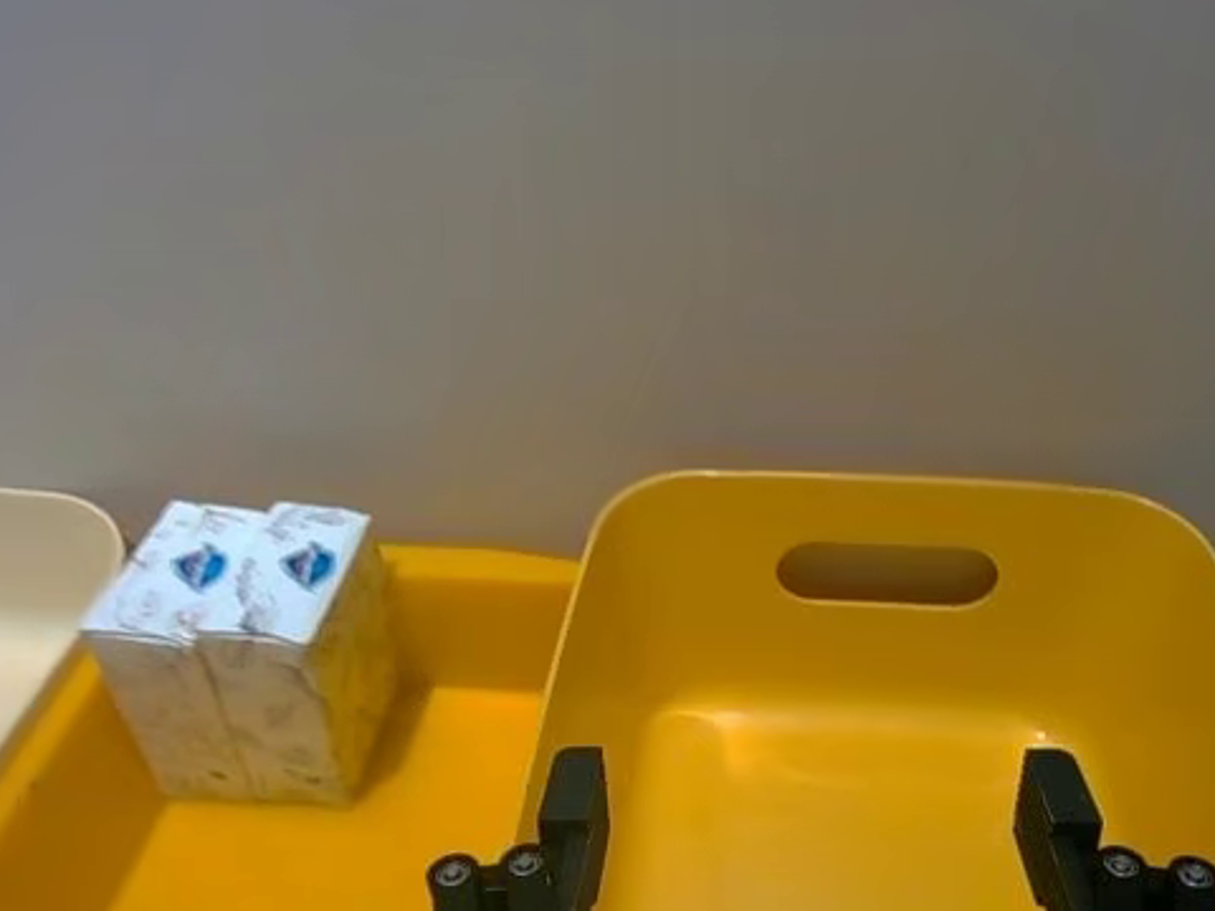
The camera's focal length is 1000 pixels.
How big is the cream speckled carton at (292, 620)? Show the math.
Physical size ~ 11.0 cm
Edges: (278, 507), (315, 801)
Size in pixels = sqrt((315 - 278)**2 + (801 - 507)**2) = 296 px
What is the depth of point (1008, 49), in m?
0.25
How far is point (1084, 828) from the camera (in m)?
0.15
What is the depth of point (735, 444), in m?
0.34
